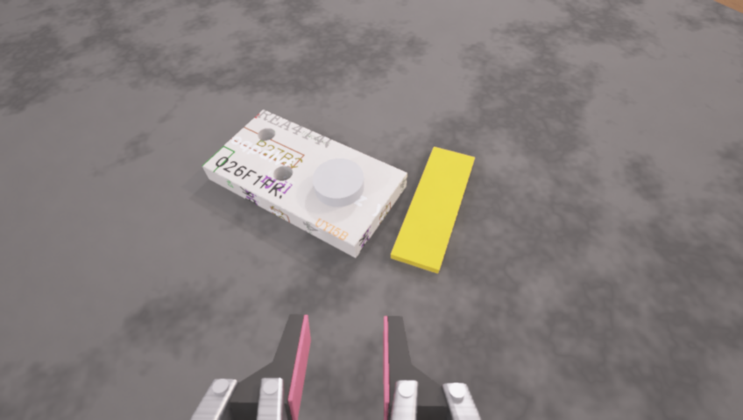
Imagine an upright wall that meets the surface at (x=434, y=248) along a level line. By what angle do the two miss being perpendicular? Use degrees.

0

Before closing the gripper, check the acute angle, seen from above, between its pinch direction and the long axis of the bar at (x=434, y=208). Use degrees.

70

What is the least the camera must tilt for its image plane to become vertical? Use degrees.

55

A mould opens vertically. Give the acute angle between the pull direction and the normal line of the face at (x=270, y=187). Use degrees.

0

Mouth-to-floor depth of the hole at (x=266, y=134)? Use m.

0.01

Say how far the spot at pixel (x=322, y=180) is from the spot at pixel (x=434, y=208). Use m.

0.07

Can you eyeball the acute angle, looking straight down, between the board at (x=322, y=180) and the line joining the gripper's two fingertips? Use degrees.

30

